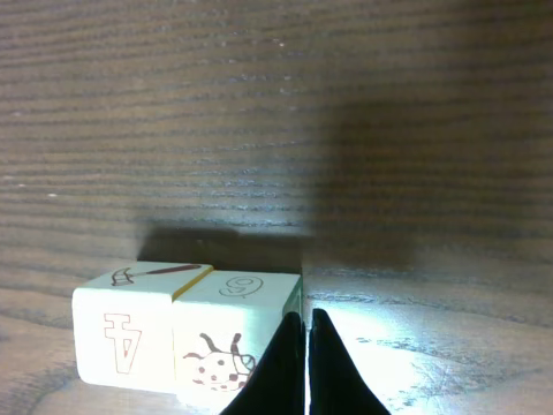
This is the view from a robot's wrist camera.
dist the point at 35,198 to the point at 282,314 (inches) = 4.3
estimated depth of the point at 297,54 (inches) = 4.5
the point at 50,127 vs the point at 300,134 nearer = point at 300,134
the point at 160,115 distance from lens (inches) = 5.0
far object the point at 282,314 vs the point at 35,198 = point at 35,198
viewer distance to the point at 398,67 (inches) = 4.3
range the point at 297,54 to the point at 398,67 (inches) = 1.2
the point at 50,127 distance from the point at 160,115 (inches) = 1.7
